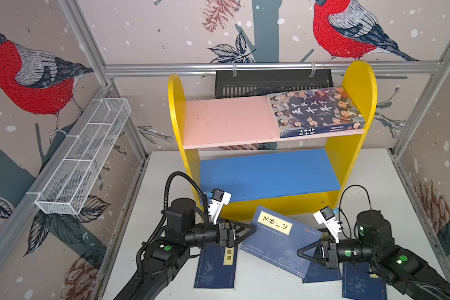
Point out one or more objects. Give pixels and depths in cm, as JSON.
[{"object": "colourful portrait cover book", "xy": [320, 111], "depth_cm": 73.4}, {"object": "black mesh tray", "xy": [246, 83], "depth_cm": 96.2}, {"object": "white wire mesh basket", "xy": [68, 188], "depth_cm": 71.5}, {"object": "aluminium horizontal frame bar", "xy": [116, 69], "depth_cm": 92.6}]
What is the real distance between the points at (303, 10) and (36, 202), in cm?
91.4
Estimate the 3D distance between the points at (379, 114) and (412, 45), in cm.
29.3
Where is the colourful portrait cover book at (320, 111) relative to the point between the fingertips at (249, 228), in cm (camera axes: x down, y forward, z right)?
-32.5, -0.2, 19.8
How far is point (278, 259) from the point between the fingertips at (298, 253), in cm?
5.5
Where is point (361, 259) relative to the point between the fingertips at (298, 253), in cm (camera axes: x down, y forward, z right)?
-0.7, -7.0, 13.6
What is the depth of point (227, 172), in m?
0.966
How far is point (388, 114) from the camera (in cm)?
112.3
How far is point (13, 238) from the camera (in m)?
0.574
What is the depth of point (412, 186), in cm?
115.6
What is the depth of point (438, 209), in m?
0.982
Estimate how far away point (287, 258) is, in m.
0.689
